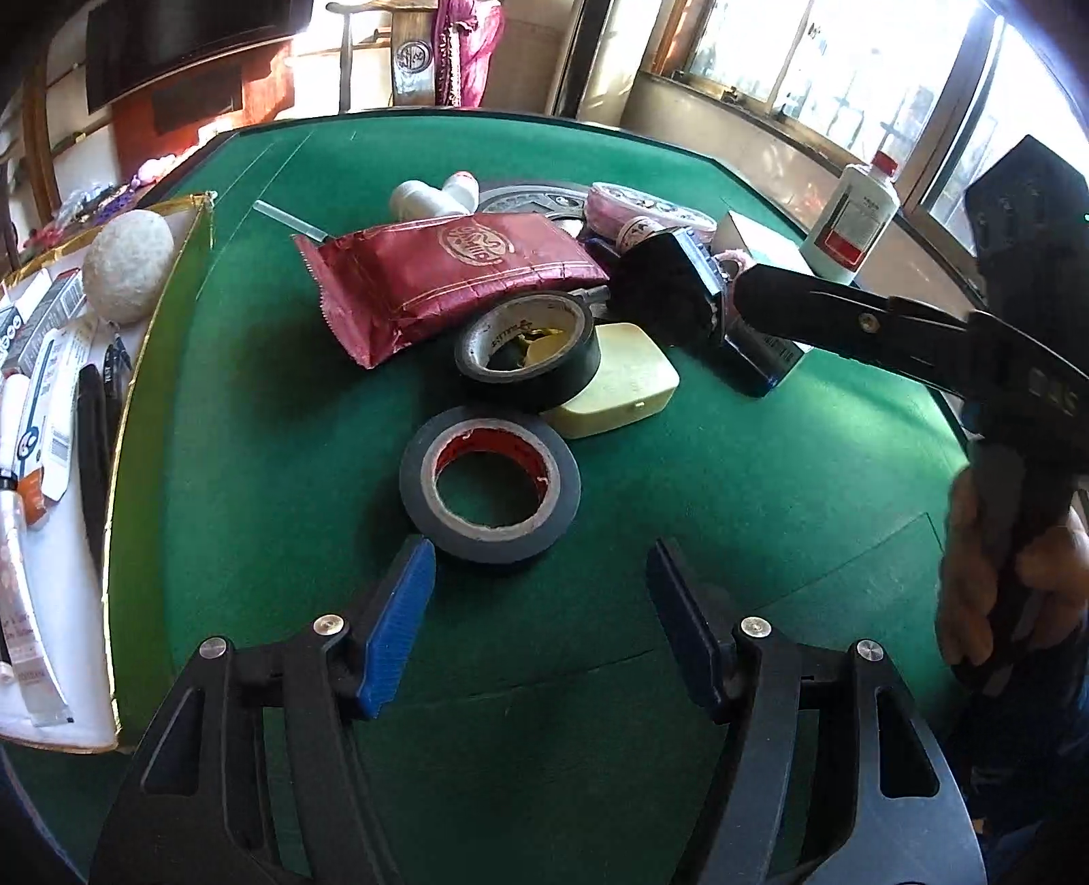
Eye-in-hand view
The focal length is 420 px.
**Question:** In 'from the camera, the white bottle at 864,204 is on the ___ of the black tape roll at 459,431', which option is correct, right or left?
A: left
B: right
**Answer:** B

**Question:** If the white bottle at 864,204 slid into the black tape roll, which way would the black tape roll get knocked from the camera's view, left or right?
A: left
B: right
**Answer:** A

**Question:** Reading the image from its top edge downward, does the white bottle at 864,204 come after the black tape roll?
A: no
B: yes
**Answer:** A

